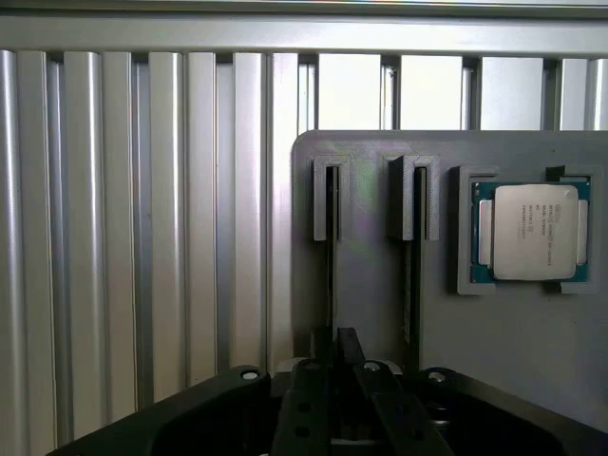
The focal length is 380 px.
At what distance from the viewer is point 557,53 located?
180 millimetres

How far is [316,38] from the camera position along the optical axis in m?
0.178

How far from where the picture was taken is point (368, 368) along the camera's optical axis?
10.9 cm

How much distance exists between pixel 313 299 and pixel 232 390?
0.090 metres

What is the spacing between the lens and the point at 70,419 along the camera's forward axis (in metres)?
0.185

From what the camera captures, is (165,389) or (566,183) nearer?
(566,183)

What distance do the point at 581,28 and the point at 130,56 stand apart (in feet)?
0.721

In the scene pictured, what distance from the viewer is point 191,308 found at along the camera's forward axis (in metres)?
0.184

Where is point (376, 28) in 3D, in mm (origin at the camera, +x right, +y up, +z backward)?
(35, 98, -179)

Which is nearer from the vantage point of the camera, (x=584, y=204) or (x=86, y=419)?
(x=584, y=204)

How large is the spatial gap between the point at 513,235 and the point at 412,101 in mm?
78

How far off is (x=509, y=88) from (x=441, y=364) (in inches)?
5.43

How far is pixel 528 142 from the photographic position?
0.175 m

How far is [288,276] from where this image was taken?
0.597ft

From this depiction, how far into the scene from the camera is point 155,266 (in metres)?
0.183

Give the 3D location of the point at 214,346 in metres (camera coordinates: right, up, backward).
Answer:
(-0.044, -0.056, -0.185)

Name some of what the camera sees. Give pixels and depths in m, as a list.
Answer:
- ram [330,237]: 0.161 m
- processor chip [530,232]: 0.162 m
- grey holder [370,286]: 0.177 m
